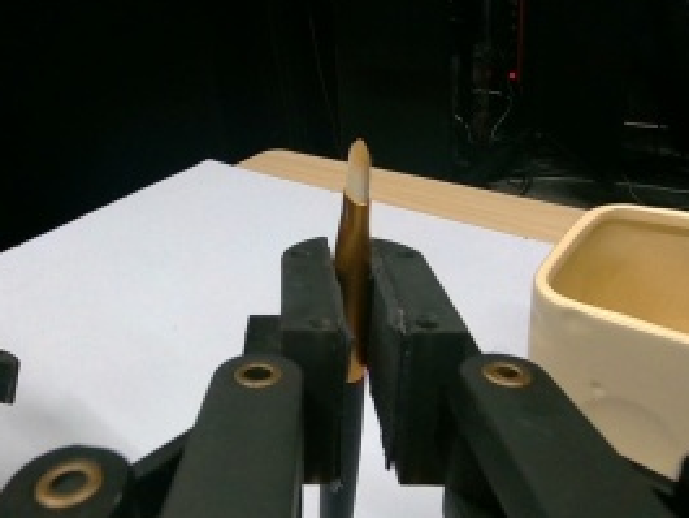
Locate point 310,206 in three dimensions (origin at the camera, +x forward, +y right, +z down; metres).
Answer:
(0.540, -0.033, -0.050)

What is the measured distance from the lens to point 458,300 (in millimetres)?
389

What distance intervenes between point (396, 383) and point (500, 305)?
0.31 meters

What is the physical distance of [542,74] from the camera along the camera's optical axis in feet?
6.27

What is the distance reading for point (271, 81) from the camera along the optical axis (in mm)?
1537

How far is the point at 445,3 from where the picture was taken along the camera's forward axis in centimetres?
145.6

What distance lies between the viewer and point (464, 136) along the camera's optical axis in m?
1.79

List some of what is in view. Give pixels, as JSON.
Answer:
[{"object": "stick", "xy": [352, 201]}, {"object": "cup", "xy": [685, 331]}]

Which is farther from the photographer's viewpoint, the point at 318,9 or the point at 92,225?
the point at 318,9

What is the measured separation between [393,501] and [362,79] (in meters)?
1.50

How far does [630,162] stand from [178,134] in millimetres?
1483

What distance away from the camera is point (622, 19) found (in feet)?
5.16

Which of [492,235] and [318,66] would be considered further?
[318,66]

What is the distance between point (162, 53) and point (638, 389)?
4.911 ft

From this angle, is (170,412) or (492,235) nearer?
(170,412)

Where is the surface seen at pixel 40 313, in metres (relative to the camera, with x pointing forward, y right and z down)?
(0.429, -0.241, 0.043)

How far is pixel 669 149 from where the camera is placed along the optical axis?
6.238 feet

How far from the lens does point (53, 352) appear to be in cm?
38.4
